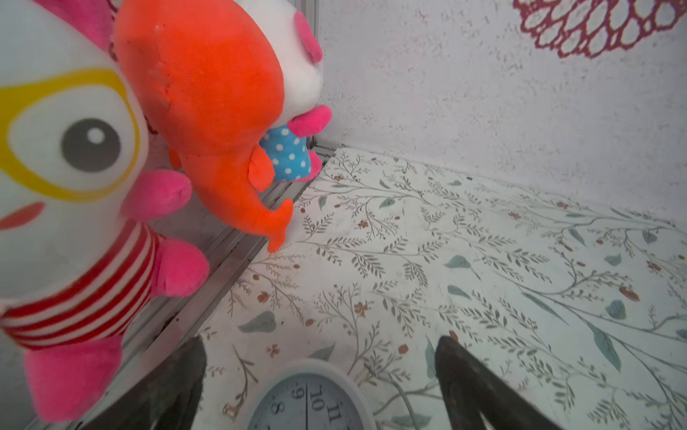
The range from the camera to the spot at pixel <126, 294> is 136 millimeters.
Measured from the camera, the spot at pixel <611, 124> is 330 millimeters away.
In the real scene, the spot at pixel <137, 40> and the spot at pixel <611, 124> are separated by 534 millimeters, point to point.
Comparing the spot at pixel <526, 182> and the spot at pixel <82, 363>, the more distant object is the spot at pixel <526, 182>.
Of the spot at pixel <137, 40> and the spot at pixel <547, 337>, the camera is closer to the spot at pixel <137, 40>.
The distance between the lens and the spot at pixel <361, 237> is 293 millimeters.
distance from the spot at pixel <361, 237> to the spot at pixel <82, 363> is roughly 244 millimeters
